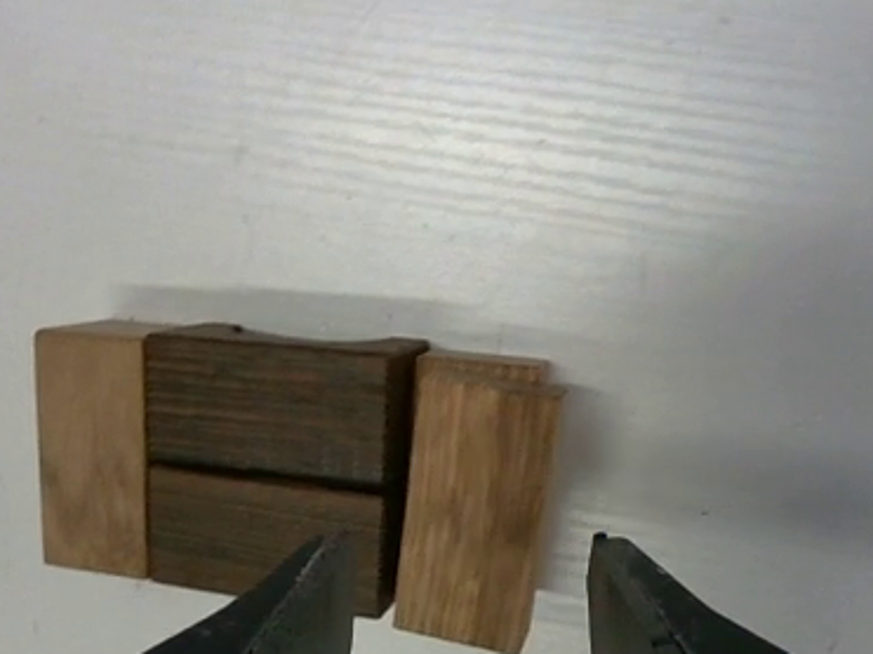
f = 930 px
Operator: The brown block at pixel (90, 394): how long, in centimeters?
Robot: 6.0 centimeters.
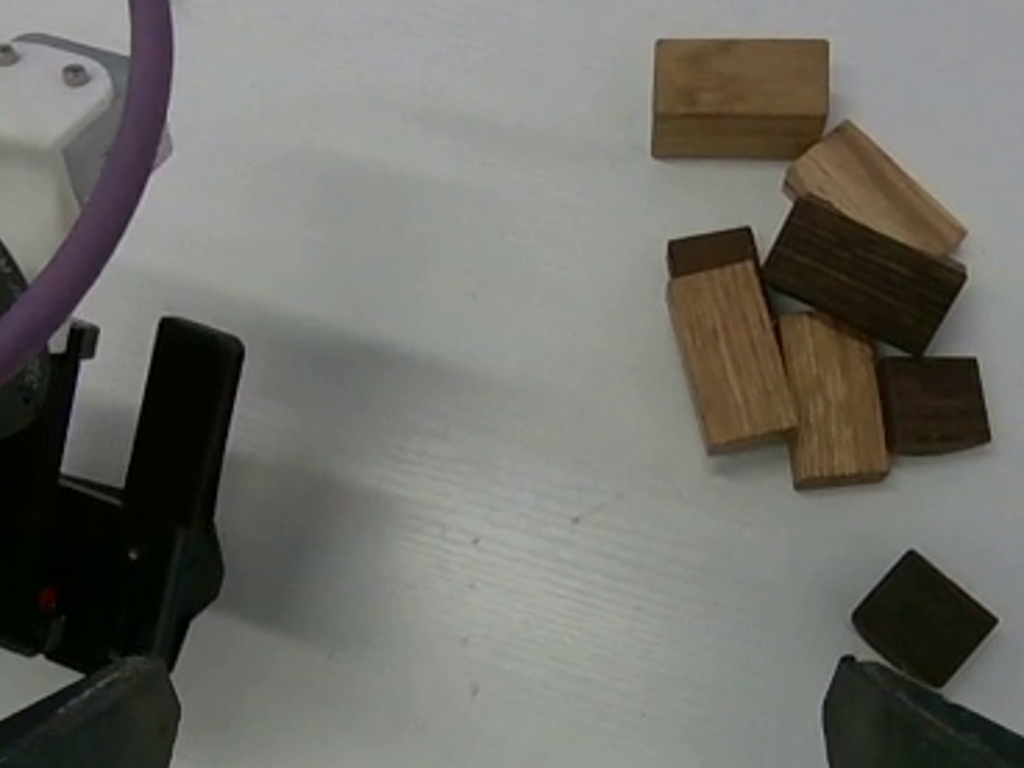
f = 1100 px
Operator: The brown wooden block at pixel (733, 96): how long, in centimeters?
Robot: 5.8 centimeters.
